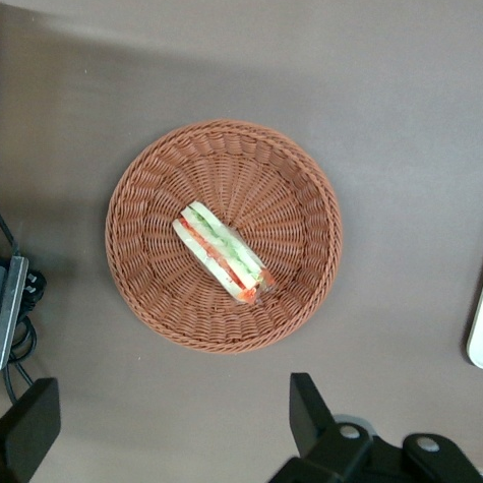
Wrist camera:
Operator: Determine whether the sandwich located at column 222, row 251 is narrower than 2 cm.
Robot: no
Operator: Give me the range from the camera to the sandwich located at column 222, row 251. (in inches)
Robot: That's 18.0 in.
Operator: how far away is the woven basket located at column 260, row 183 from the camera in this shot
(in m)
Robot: About 0.519 m.
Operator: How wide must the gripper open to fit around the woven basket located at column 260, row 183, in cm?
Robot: It's about 29.2 cm across.
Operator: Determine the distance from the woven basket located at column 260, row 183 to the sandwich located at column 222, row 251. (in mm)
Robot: Looks like 118 mm.
